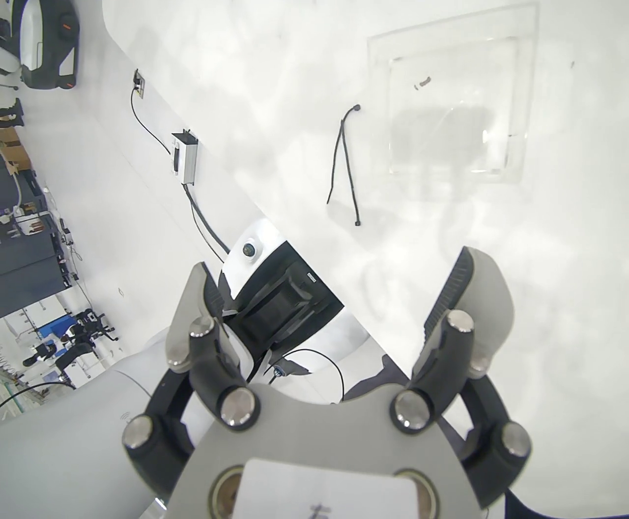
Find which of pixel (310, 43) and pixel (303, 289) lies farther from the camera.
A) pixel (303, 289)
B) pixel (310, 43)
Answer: A
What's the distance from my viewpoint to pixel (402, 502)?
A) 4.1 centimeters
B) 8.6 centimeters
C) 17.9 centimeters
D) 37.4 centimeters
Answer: A
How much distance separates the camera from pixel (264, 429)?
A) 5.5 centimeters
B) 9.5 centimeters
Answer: A
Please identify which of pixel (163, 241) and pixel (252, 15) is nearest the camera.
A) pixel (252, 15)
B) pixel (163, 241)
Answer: A
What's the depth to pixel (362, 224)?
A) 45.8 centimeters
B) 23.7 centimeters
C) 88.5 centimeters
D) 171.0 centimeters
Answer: B
